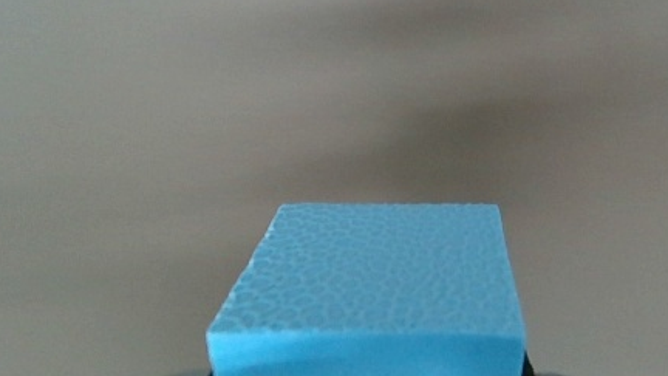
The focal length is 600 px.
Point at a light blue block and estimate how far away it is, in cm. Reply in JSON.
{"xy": [365, 341], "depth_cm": 11.7}
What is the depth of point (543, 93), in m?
0.316
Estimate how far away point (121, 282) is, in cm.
35.9
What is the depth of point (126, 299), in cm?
36.4
